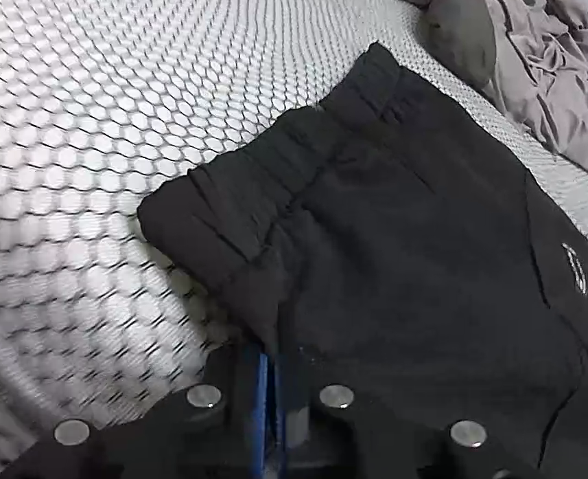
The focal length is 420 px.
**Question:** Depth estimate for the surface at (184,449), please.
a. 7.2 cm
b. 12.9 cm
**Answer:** a.

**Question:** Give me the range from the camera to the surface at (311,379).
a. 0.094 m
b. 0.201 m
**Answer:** a.

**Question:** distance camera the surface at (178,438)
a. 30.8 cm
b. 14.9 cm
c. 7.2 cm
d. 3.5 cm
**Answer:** c.

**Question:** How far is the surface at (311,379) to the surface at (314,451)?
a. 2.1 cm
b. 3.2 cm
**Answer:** a.

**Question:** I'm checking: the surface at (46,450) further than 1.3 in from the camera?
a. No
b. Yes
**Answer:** b.

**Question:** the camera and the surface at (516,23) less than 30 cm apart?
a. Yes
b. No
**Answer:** b.

